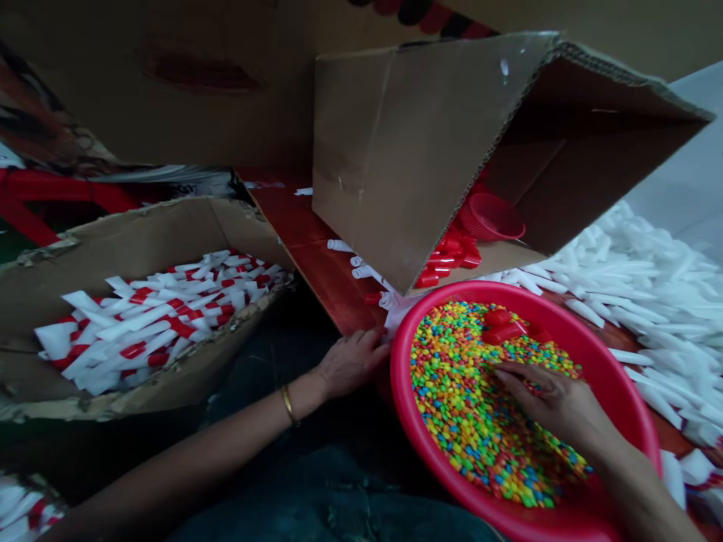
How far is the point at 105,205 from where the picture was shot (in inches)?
29.99

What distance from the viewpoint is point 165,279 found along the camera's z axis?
2.080ft

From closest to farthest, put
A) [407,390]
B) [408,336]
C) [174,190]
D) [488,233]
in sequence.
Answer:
[407,390] → [408,336] → [488,233] → [174,190]

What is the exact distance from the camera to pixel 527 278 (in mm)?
552

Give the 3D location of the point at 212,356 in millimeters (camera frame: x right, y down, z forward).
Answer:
(-272, 207, 435)

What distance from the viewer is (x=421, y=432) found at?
21.5 cm

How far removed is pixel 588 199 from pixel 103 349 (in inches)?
37.92

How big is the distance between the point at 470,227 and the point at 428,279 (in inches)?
9.54

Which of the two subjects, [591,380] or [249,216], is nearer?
[591,380]

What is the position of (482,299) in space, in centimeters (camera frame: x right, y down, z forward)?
(20.3, 6.3, 39.4)

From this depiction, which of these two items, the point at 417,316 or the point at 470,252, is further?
the point at 470,252

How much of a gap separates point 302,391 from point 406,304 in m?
0.20

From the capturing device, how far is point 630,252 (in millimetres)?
620

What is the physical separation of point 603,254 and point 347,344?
0.75m

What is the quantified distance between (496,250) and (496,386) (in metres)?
0.30

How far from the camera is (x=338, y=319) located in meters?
0.38

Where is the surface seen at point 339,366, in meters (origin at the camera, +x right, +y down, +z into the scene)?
(-0.028, 0.160, 0.298)

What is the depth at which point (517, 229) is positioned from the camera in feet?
1.64

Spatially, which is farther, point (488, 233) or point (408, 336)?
point (488, 233)

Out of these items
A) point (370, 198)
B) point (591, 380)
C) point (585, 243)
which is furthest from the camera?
point (585, 243)

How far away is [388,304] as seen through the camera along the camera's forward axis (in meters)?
0.38

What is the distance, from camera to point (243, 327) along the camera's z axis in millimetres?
471

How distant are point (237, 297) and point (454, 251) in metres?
0.57
